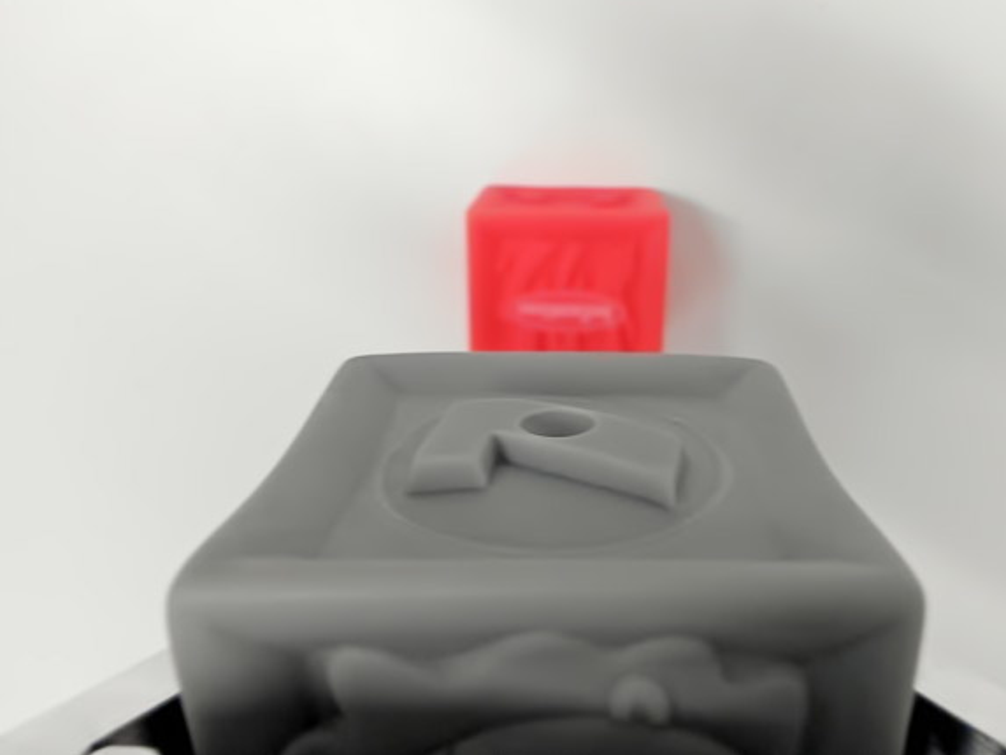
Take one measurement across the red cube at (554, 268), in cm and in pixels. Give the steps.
Physical size ≈ 5.3 cm
Endpoints: (471, 268), (666, 268)
Size in pixels = 666 - 471 = 195 px
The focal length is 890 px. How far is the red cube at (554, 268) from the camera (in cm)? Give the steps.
Depth = focal length * physical size / size in pixels = 890 * 5.3 / 195 = 24.2 cm
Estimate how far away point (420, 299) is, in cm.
29.5
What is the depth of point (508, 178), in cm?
28.4
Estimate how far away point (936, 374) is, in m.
0.301
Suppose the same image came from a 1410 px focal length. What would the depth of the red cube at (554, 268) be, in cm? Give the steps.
Depth = focal length * physical size / size in pixels = 1410 * 5.3 / 195 = 38.3 cm
